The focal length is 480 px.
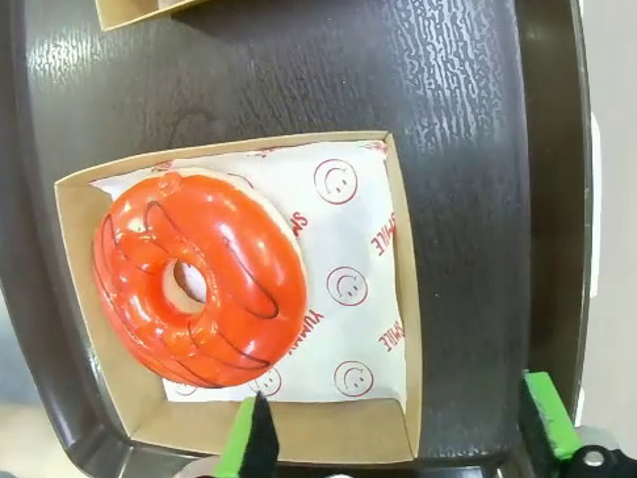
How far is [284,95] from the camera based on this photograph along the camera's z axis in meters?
0.230

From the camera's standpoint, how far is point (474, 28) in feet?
0.667

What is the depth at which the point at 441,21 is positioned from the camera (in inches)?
8.09

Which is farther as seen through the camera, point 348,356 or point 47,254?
point 47,254

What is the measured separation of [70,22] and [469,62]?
0.233 meters

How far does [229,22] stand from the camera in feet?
0.742

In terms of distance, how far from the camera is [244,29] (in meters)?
0.225

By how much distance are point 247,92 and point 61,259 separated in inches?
6.67

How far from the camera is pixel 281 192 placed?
0.231 metres

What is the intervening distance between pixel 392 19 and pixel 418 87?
36mm

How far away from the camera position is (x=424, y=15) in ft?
0.676

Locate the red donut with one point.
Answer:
(198, 277)

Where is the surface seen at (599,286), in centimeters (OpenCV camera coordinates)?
(26.0, 4.3, 38.7)

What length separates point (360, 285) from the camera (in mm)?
240

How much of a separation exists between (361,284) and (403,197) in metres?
0.049

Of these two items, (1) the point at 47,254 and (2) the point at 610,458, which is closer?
(2) the point at 610,458

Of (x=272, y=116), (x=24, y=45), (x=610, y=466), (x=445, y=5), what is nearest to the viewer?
(x=610, y=466)

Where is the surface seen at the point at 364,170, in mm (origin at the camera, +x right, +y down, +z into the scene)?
(22, -33, 225)
